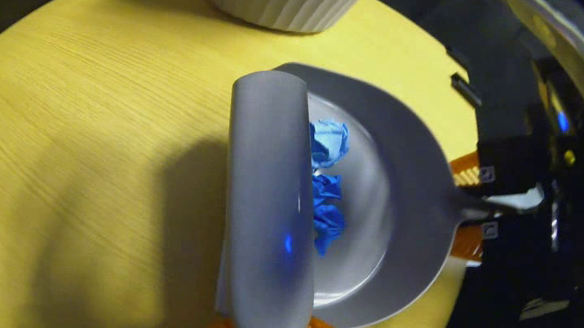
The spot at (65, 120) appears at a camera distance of 14.9 centimetres.
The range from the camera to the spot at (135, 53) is 19.4 centimetres.
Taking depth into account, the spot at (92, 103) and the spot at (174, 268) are 16.5 centimetres apart.
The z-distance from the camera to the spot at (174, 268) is 15.0 centimetres.
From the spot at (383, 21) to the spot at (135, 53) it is 40.1 centimetres.
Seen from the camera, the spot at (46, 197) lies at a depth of 12.5 centimetres.
